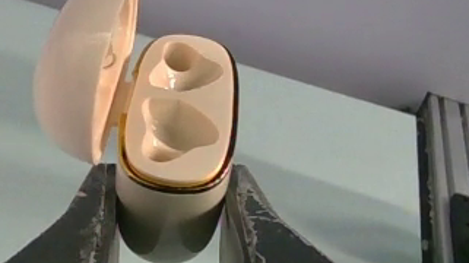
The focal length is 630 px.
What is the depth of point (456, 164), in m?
0.771
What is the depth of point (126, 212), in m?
0.120
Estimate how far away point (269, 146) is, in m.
0.736
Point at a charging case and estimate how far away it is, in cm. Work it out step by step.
Pixel: (165, 105)
Edges: (69, 0), (220, 206)
Apparent size = √((220 - 69)² + (206 - 0)²) = 255 px
Actual size ≈ 4.8 cm
Depth = focal length · actual size / apparent size = 630 · 4.8 / 255 = 11.9 cm
